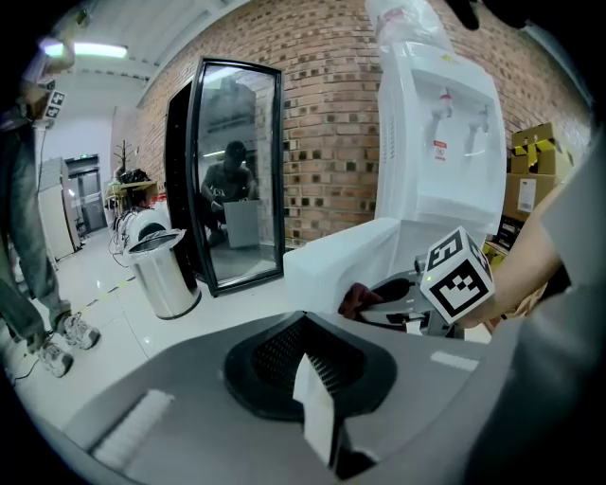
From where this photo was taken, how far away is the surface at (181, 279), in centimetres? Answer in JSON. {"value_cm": 47.1}
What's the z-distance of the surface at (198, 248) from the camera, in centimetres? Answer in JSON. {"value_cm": 47.6}
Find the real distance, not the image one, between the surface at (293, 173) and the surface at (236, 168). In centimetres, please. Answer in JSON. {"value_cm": 30.9}
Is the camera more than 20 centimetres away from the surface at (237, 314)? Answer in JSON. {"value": true}
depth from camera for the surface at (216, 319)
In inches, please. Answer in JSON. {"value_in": 18.7}
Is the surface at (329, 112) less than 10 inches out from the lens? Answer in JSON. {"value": false}
